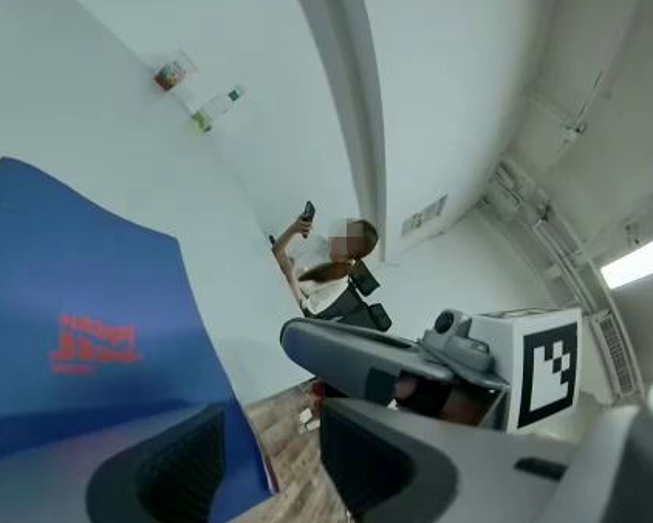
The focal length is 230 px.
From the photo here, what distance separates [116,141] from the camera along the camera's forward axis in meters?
0.178

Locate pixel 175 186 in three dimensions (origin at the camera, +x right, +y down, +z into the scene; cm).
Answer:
(-19.2, -10.5, 26.3)

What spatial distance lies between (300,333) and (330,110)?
1224mm

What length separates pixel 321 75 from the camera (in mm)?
903

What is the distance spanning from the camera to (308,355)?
0.144 meters

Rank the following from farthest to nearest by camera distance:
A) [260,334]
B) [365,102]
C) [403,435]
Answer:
[365,102] > [260,334] > [403,435]

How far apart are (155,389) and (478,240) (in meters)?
3.691

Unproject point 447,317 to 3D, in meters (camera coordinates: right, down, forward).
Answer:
(0.091, 0.040, 0.168)

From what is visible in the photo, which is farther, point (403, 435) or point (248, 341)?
point (248, 341)

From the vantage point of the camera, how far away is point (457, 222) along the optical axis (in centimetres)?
319.6

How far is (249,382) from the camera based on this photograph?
0.186 metres

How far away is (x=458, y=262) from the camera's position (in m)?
3.027

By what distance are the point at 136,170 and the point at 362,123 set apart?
1.318 metres

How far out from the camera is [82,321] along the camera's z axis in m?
0.072

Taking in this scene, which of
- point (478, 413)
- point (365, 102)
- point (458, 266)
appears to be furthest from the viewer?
point (458, 266)

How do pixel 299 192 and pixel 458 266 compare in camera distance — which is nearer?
pixel 299 192

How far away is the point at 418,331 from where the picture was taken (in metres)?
2.858

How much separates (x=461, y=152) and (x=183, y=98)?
77.42 inches

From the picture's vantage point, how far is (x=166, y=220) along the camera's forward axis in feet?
0.660

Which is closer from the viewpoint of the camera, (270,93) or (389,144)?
(270,93)

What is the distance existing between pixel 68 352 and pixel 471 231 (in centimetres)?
374.3

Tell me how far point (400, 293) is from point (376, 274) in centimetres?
38.3

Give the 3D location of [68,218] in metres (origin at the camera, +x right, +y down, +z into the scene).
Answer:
(-0.149, -0.031, 0.088)
